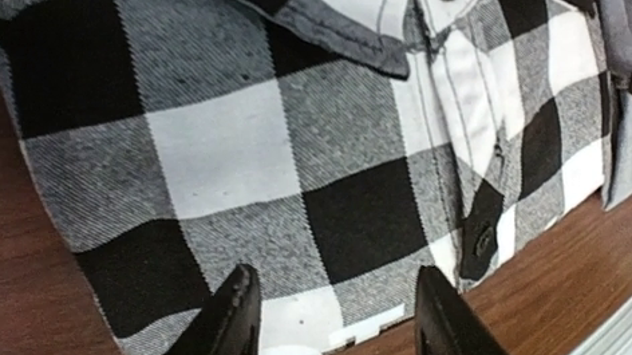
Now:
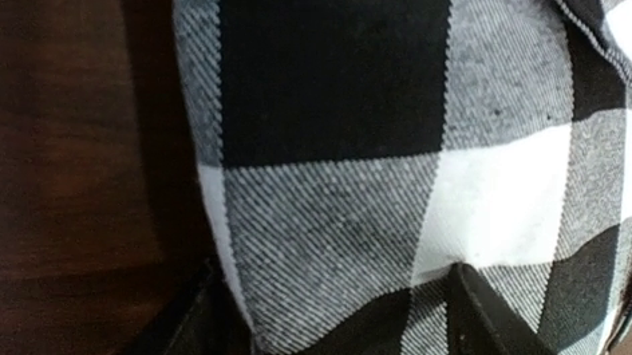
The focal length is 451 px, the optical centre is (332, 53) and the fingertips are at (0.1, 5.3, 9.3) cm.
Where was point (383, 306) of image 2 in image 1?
[169, 226]
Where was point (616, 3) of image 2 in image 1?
out of view
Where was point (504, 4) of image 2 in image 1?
[173, 5]
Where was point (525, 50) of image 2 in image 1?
[201, 32]
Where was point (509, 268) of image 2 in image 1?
[265, 203]
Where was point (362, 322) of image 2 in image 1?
[152, 237]
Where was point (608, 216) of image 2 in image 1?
[382, 150]
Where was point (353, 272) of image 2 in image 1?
[126, 200]
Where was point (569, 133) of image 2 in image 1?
[277, 86]
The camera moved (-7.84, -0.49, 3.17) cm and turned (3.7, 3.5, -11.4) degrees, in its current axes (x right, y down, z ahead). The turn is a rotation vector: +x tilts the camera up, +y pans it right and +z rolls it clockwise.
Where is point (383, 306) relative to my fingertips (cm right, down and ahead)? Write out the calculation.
Match in image 1: (169, 226)
Lens distortion: too large to triangulate
Estimated depth ≈ 7.9 cm
Right of the camera ≈ 1.0 cm
Down from the camera ≈ 5.0 cm
Offset = (right, down, depth) − fingertips = (1.0, 5.0, 7.9) − (0.1, 5.3, 9.3) = (0.9, -0.3, -1.4) cm
Between the fingers? yes
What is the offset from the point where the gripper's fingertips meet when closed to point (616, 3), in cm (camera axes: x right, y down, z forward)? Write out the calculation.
Match in image 1: out of view, so can't triangulate
Estimated depth ≈ 9.5 cm
Right of the camera ≈ 6.9 cm
Down from the camera ≈ -1.2 cm
Offset = (right, down, depth) − fingertips = (6.9, -1.2, 9.5) − (0.1, 5.3, 9.3) = (6.8, -6.5, 0.2) cm
Between the fingers? no
